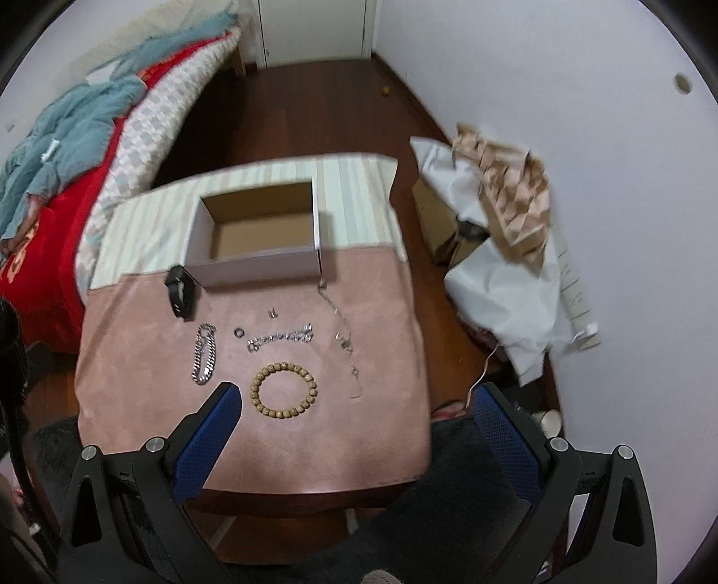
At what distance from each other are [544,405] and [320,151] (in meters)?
1.355

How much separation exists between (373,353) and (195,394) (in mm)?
243

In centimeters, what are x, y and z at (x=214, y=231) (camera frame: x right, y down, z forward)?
(-23.2, -12.0, 39.6)

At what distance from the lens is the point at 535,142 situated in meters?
0.587

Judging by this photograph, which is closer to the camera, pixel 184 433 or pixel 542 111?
pixel 184 433

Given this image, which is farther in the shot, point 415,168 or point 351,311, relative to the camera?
point 415,168

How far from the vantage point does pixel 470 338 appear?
2.698ft

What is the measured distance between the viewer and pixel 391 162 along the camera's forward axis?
51.9cm

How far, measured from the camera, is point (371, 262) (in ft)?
1.283

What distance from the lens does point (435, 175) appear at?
2.523 ft

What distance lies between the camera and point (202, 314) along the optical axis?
0.349 m

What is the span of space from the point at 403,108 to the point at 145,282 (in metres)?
1.575

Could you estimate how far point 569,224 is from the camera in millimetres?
563

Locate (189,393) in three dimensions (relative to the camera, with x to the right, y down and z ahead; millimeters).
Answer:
(-224, 118, 308)

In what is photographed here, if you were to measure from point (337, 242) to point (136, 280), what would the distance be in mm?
349

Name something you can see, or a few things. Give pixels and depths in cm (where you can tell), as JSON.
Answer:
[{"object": "open cardboard box", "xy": [256, 270], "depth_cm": 34.3}, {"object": "heavy silver chain bracelet", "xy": [204, 354]}, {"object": "small ring", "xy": [239, 333]}, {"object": "table", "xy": [382, 449], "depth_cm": 30.1}, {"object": "lighter silver bracelet", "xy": [281, 338]}, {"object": "thin chain", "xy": [343, 333]}]

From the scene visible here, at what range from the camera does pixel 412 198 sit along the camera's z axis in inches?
40.38

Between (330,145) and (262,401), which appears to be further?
(330,145)
